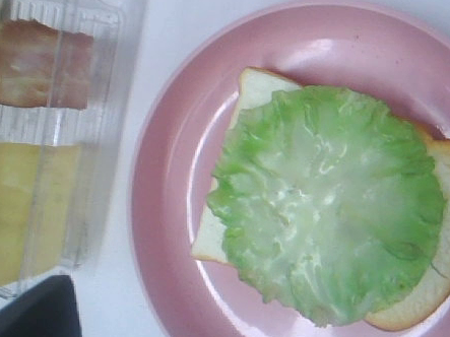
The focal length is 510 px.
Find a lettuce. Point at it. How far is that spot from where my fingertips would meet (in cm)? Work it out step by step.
Where the fingertips would meet: at (264, 302), depth ≈ 12.0 cm
Lettuce: at (328, 201), depth ≈ 23.9 cm
Ahead = object depth − fingertip depth = 23.9 − 12.0 = 11.9 cm
Right of the fingertips ≈ 3.0 cm
Down from the fingertips ≈ -1.7 cm
Straight-line distance = √(ahead² + right² + down²) = √(11.9² + 3.0² + (-1.7)²) = 12.4 cm
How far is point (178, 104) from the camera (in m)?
0.278
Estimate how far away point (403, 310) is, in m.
0.233
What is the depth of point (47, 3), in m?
0.342
